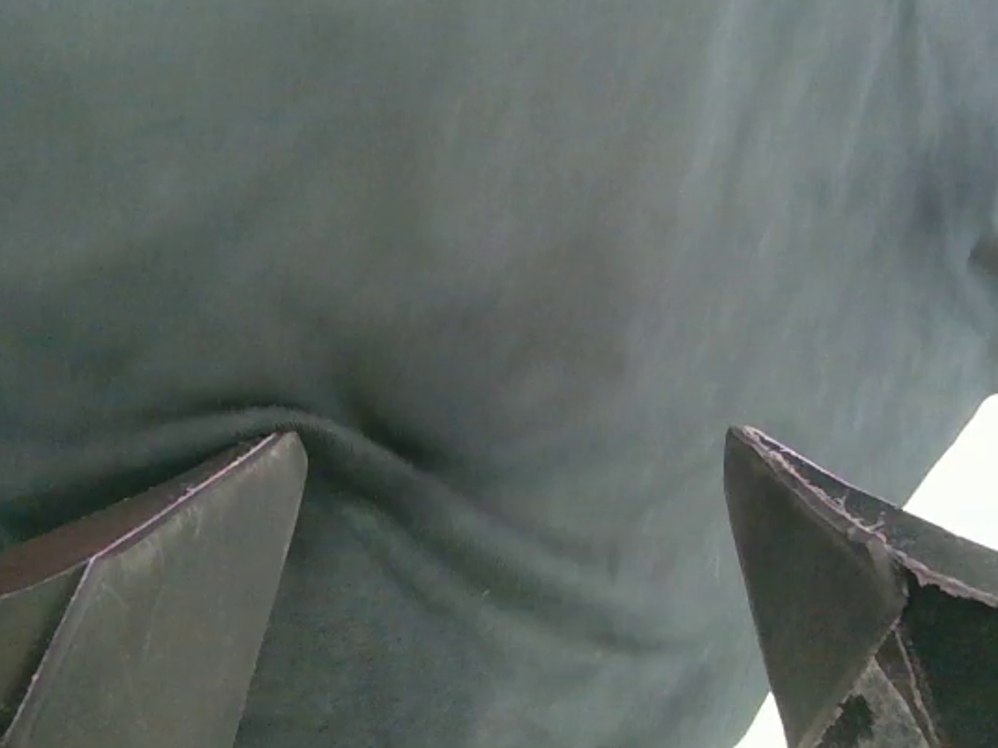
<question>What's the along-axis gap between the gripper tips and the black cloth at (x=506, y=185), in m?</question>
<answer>Still 0.054 m.</answer>
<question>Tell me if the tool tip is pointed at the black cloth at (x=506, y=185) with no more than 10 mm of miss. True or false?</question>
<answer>False.</answer>
